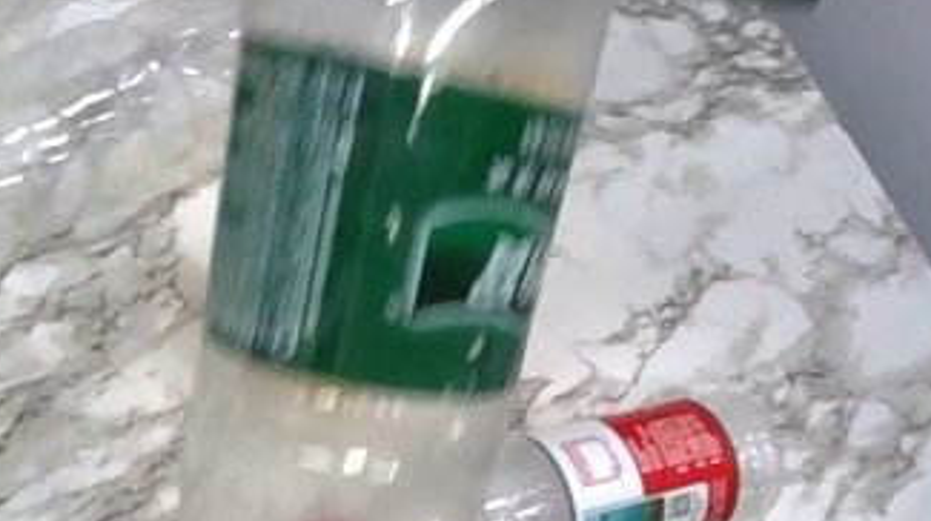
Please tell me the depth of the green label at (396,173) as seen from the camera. Somewhere near 8.4 in.
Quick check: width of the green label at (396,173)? Roughly 2.4 in.
